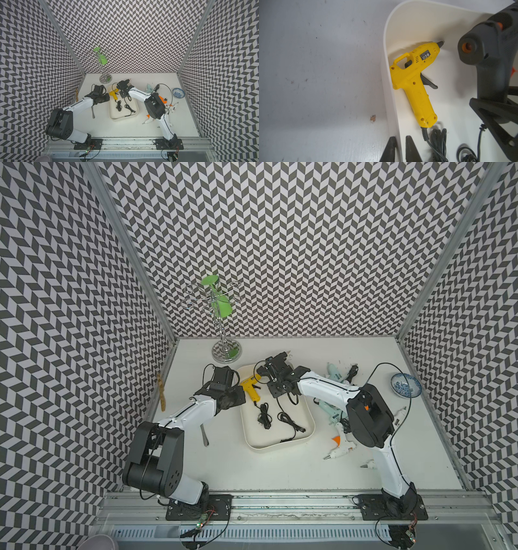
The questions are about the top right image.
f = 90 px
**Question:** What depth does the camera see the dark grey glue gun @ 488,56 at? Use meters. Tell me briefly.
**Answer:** 0.105 m, roughly.

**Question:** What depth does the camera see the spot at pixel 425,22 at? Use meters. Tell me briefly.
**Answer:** 0.132 m, roughly.

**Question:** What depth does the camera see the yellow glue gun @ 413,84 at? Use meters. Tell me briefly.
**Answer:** 0.146 m, roughly.

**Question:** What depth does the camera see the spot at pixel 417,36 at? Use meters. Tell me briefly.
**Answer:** 0.158 m, roughly.

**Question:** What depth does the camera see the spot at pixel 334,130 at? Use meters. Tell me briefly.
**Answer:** 0.133 m, roughly.

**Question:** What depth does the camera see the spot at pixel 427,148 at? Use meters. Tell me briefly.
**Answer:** 0.168 m, roughly.

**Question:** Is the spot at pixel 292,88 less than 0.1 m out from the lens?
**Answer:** No.

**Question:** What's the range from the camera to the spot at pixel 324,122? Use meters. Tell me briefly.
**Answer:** Estimated at 0.130 m.

